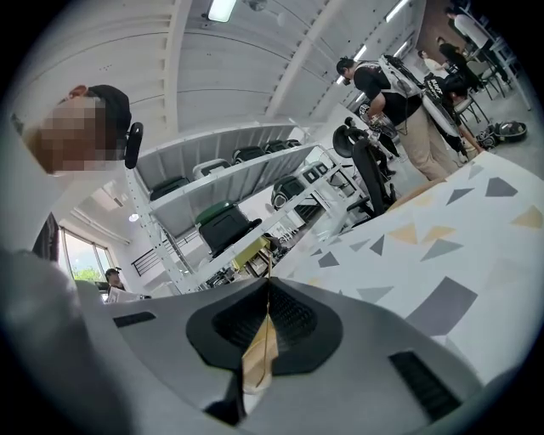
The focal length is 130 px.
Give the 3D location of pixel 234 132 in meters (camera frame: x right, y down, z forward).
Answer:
(-0.356, -0.762, 1.066)

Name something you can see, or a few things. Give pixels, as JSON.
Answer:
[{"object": "gold spoon handle", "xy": [259, 357]}]

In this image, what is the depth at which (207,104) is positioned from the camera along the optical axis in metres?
1.467

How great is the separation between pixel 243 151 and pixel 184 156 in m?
0.501

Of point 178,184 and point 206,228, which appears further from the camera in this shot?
point 178,184

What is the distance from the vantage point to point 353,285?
0.235 meters

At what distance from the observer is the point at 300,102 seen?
107.89 inches

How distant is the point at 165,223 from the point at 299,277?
0.867 metres

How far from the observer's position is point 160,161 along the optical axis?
0.732 m

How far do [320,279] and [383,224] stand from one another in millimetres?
255

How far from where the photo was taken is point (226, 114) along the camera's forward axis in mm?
1850

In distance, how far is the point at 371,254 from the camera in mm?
270

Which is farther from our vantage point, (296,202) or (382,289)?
(296,202)

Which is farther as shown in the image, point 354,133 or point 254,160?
point 254,160

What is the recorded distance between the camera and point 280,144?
52.43 inches

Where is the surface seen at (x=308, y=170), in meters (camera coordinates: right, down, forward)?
(0.416, -0.506, 1.417)

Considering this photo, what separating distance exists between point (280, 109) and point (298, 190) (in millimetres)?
2650

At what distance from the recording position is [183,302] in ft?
0.184
